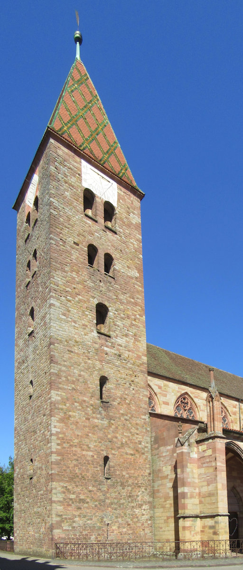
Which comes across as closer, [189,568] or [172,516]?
[189,568]

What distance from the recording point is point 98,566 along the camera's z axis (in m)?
12.4

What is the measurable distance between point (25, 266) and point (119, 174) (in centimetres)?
630

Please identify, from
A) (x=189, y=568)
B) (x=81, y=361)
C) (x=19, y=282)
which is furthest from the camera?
(x=19, y=282)

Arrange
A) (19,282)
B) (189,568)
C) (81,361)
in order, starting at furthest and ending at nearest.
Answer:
1. (19,282)
2. (81,361)
3. (189,568)

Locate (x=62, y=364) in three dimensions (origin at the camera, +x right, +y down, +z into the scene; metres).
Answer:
(-1.92, 2.59, 16.39)

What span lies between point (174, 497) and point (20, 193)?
1453 centimetres

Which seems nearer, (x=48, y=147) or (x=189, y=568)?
(x=189, y=568)

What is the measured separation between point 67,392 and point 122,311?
4.76 meters

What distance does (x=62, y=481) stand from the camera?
14930 mm

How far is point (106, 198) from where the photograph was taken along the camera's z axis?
2159 centimetres

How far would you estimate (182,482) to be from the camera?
16.1 m

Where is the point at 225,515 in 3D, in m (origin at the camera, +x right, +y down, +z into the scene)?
(3.20, 7.09, 15.41)

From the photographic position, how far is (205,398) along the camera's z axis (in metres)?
26.8

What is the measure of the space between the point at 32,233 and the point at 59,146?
3.66 m

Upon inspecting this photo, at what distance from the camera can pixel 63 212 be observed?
18875 millimetres

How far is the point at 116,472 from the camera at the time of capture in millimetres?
16828

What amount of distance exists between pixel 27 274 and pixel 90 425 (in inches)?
278

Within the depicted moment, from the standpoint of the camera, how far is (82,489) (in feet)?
50.5

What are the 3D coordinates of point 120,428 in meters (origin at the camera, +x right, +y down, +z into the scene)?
(-0.03, 5.07, 17.64)

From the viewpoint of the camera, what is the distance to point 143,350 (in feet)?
65.8

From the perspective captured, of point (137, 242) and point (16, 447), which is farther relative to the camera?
point (137, 242)

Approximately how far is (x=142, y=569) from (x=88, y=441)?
4785mm
